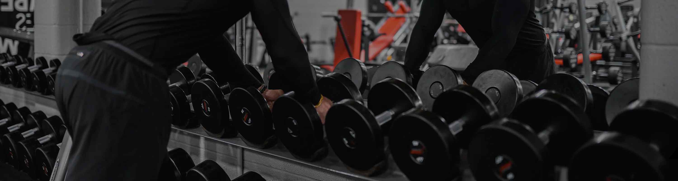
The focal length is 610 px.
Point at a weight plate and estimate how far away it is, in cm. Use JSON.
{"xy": [354, 135], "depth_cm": 159.8}
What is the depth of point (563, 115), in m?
1.386
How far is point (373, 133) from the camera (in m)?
1.539
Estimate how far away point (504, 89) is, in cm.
191.6
